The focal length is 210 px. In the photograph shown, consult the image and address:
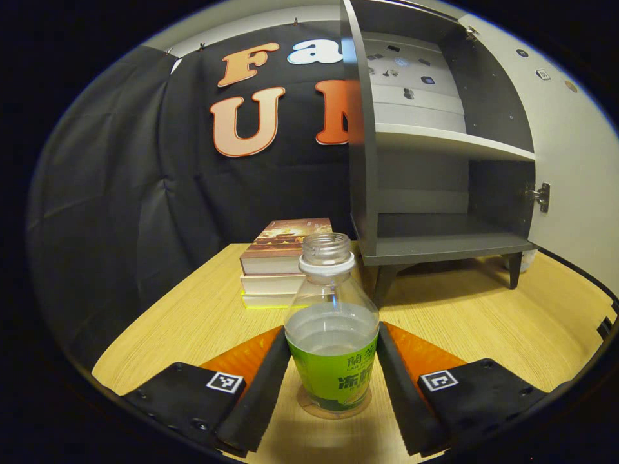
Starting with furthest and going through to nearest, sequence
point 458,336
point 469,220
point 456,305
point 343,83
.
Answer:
point 343,83
point 469,220
point 456,305
point 458,336

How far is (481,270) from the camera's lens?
39.0 cm

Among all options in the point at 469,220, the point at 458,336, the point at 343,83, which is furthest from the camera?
the point at 343,83

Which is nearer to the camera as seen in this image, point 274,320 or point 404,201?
point 274,320

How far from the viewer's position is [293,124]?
64.6cm

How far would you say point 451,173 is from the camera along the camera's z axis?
0.453m

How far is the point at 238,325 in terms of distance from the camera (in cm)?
33.5

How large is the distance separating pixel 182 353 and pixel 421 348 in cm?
36.0

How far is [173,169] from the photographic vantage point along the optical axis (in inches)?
29.21

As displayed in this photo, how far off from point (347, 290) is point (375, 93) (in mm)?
607

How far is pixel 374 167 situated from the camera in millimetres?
244

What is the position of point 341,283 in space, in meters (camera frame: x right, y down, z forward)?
(0.018, 0.034, 0.115)

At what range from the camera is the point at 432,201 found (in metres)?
0.487

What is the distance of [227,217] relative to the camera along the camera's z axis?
83.2cm

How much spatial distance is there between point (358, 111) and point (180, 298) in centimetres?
58.1

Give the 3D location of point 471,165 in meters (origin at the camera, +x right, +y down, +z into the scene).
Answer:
(0.455, -0.220, 0.425)

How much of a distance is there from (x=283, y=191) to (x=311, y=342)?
69.0 centimetres

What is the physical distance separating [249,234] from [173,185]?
44.3 centimetres

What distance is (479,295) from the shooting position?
30.4 centimetres

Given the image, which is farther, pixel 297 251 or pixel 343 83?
pixel 343 83

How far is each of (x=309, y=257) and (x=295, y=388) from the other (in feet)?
0.755

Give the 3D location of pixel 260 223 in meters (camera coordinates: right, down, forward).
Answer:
(-0.199, -0.037, 0.813)

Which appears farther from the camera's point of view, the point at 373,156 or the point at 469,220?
the point at 469,220
